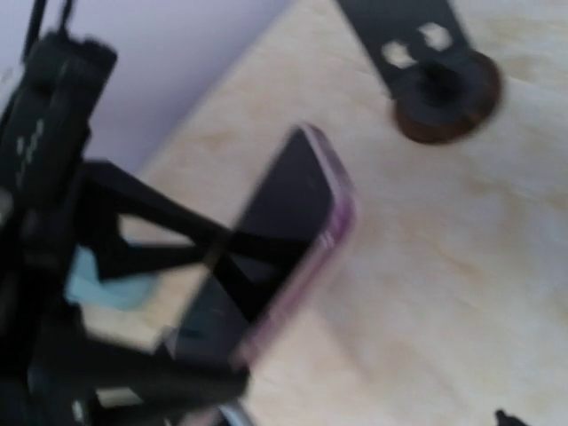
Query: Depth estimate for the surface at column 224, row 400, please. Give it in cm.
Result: ~17 cm.
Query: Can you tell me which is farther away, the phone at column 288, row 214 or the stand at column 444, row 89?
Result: The stand.
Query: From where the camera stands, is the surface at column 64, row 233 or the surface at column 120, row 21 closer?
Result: The surface at column 64, row 233.
